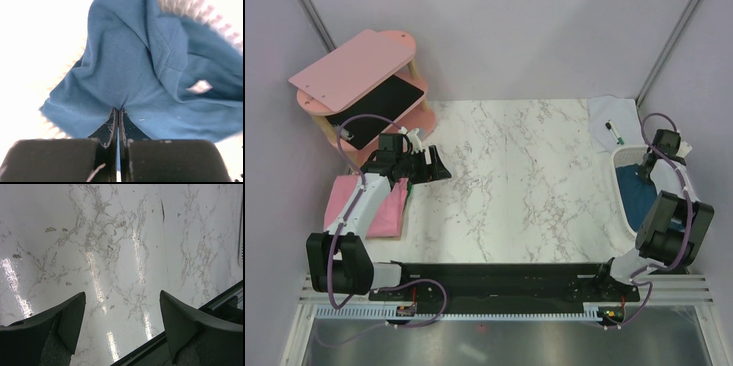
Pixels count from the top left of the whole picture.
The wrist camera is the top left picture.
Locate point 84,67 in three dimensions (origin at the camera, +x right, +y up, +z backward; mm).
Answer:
(-42, 28, -173)

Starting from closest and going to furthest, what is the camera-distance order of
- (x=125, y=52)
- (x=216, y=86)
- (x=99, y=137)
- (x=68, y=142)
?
(x=68, y=142) → (x=99, y=137) → (x=125, y=52) → (x=216, y=86)

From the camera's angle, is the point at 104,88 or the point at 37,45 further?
the point at 37,45

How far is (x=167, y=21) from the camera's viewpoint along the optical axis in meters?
0.168

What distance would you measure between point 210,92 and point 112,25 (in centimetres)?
15.2

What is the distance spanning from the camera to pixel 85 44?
204mm

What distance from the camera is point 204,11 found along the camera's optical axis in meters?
0.191

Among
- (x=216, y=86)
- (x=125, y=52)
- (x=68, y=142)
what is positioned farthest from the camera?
(x=216, y=86)

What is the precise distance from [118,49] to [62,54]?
89 mm

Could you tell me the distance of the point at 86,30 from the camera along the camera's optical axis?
0.655 feet

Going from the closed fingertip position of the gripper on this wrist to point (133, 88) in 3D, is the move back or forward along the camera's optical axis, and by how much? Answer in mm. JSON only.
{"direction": "forward", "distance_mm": 30}

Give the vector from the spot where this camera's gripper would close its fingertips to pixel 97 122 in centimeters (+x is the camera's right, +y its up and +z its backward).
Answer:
(-2.6, -1.7, -3.0)

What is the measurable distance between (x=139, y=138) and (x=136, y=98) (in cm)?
10.7

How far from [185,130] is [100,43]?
15.5 centimetres

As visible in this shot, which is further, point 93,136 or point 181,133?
point 181,133

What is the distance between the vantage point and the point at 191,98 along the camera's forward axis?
0.191m

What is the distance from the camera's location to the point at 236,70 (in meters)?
0.183

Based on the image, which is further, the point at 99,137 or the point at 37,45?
the point at 37,45

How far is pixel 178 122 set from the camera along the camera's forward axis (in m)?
0.193

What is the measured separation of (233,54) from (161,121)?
4.74 inches

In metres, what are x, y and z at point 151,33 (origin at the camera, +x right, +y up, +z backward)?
(0.036, 0.067, -0.169)

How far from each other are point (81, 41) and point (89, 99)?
0.084 m

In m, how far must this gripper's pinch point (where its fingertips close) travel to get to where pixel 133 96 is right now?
0.039

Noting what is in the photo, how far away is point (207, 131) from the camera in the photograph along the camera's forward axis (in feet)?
0.652

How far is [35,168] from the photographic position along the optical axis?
0.098 ft

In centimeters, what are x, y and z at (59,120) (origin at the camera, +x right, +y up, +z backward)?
(-7.9, -3.7, -19.1)

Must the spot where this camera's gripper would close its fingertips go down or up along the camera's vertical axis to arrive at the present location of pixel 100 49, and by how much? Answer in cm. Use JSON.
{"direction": "up", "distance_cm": 6.9}
